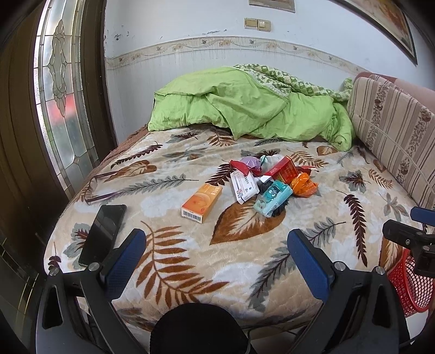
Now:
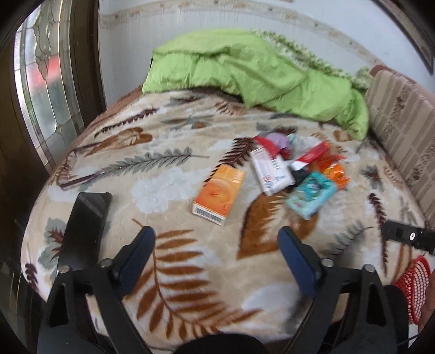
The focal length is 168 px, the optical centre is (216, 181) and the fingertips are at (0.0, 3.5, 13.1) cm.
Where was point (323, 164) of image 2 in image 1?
[290, 175]
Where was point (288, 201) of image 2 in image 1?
[254, 205]
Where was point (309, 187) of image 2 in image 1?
[270, 192]
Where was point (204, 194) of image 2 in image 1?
[189, 202]
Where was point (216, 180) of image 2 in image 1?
[199, 193]
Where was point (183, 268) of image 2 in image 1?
[172, 249]
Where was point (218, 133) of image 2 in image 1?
[207, 162]
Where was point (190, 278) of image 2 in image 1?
[176, 256]
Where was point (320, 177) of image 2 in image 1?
[280, 184]
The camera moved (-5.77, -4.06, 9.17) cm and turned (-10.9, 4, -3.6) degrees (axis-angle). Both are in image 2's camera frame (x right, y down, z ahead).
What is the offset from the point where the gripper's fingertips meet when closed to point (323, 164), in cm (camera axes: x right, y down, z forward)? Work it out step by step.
Match in image 1: (290, 175)
Lens distortion: too large to triangulate
Depth by eye ≈ 26.5 cm
Right of the camera ≈ 20.0 cm
Down from the camera ≈ -3.2 cm
From the fingertips = (right, down, depth) - fingertips = (20.0, -3.2, 26.5) - (0.0, 3.5, 13.1) = (20.0, -6.7, 13.4) cm
Is that point where the fingertips would close? no
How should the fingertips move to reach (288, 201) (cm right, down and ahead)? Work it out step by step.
Match in image 1: (254, 205)
Lens distortion: too large to triangulate
Depth by eye ≈ 23.4 cm
Right of the camera ≈ 10.7 cm
Down from the camera ≈ 2.9 cm
From the fingertips = (right, down, depth) - fingertips = (10.7, 2.9, 23.4) - (0.0, 3.5, 13.1) = (10.7, -0.6, 10.3) cm
Is that point where the fingertips would close? no
